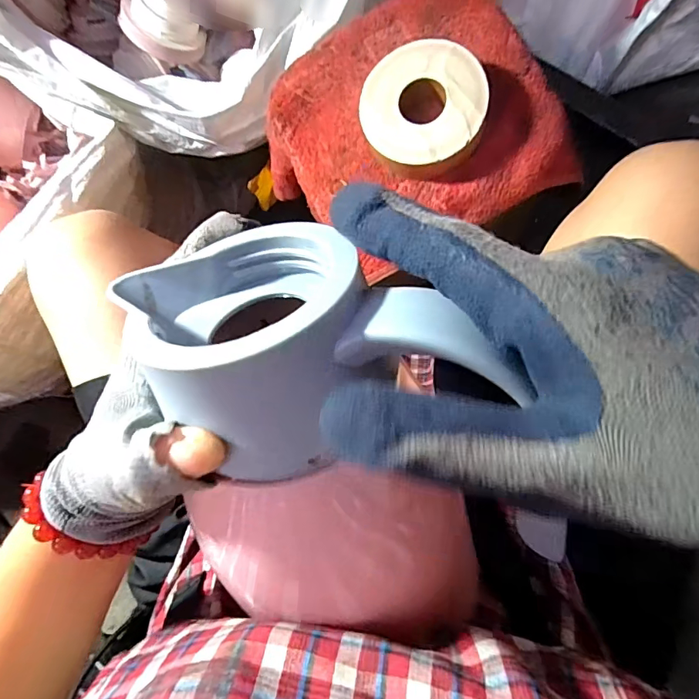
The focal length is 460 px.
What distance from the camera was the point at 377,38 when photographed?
40.8 centimetres

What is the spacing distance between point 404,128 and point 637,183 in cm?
17.1

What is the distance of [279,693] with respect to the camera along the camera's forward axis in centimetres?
18.0

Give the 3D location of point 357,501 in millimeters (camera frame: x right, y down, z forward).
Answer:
(4, 69, 210)

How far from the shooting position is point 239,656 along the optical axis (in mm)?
189

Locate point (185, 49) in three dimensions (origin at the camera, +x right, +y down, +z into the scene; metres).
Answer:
(-0.177, -0.324, 0.497)

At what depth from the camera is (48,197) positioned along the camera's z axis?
1.428ft

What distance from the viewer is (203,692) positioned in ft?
0.576

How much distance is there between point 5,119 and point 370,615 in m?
0.728

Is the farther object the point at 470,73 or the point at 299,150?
the point at 299,150

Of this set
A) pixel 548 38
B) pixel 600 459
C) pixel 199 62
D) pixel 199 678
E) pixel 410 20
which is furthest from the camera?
pixel 548 38

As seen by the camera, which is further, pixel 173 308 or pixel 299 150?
pixel 299 150

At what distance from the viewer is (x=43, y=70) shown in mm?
427

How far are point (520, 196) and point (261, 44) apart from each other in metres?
0.283

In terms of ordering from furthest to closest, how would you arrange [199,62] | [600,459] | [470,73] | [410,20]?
[199,62]
[410,20]
[470,73]
[600,459]

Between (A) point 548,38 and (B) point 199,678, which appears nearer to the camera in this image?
(B) point 199,678

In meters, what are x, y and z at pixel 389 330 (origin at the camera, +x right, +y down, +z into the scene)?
(0.012, -0.006, 0.140)

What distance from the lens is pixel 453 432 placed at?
0.369 feet

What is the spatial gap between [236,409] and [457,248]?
3.20 inches

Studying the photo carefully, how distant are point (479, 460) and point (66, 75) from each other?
1.726ft

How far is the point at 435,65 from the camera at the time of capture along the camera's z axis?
14.13 inches

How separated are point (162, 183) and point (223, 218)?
0.568 m

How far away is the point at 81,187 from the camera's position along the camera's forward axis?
17.60 inches
